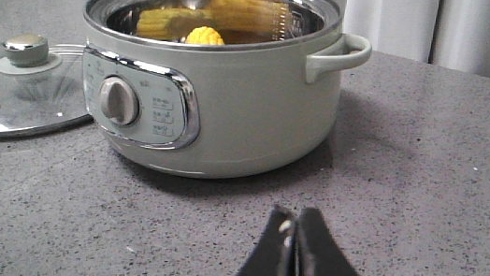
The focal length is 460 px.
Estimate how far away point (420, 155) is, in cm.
46.7
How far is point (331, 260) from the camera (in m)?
0.09
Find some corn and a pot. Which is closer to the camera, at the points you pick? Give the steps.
Corn: pixel (203, 35), depth ≈ 48.2 cm
Pot: pixel (242, 107), depth ≈ 35.7 cm
Depths: 35.7 < 48.2
Closer to the camera: pot
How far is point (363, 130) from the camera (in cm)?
50.5
